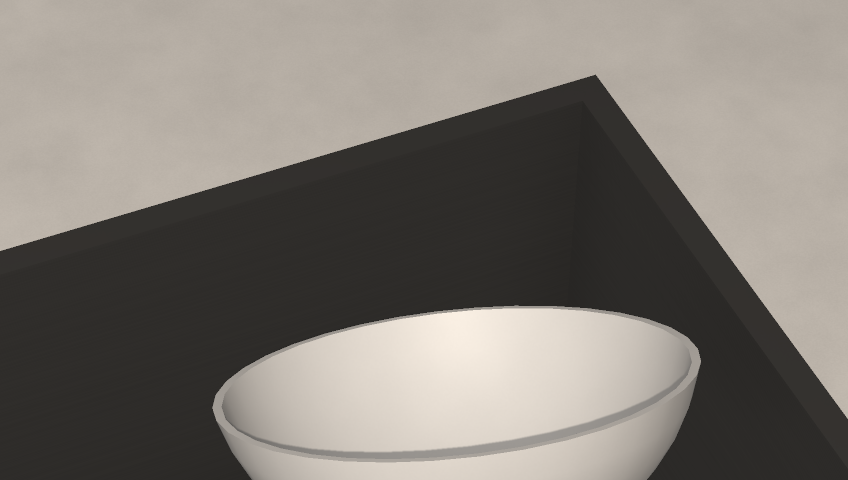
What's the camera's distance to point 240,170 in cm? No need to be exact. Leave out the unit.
130
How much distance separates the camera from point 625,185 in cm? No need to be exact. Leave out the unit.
106
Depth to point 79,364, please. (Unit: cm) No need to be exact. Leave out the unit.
106
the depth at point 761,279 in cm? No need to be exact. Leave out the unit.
125
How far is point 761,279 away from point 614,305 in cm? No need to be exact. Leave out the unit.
16
